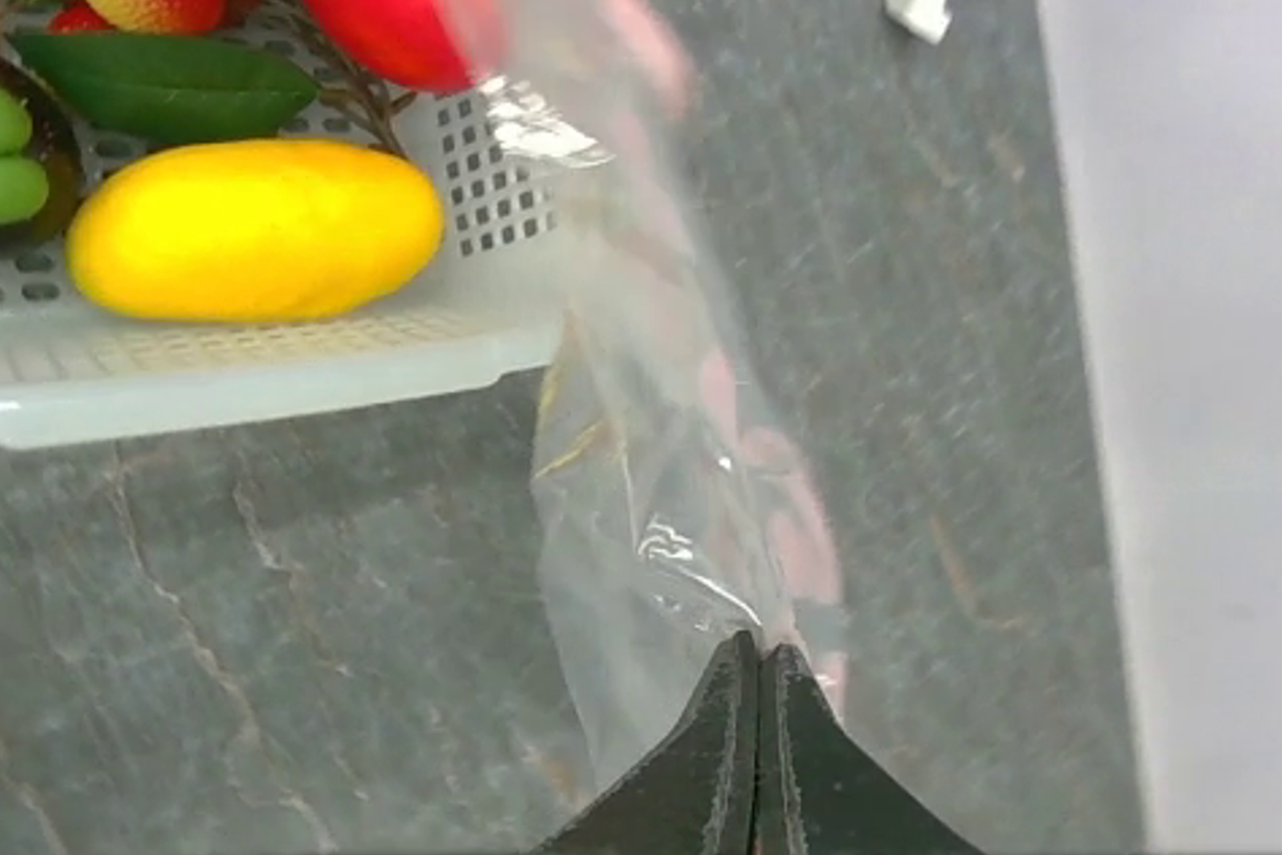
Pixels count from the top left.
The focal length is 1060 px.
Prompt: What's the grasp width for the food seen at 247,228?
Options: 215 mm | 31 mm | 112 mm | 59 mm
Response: 59 mm

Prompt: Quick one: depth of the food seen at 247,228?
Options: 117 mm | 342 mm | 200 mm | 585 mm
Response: 342 mm

